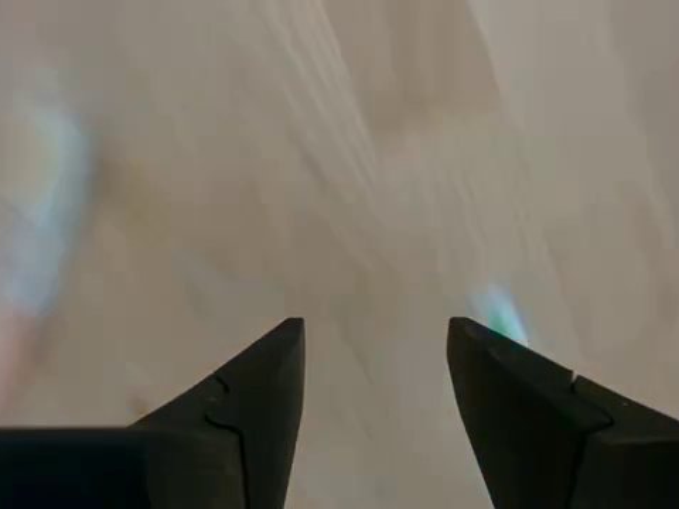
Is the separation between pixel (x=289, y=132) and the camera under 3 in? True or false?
false
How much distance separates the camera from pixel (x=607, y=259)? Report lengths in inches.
7.1 in
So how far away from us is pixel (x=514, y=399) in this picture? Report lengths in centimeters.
7.5 cm
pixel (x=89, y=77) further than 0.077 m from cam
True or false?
true
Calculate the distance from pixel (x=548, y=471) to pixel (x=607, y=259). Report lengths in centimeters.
13.9 cm
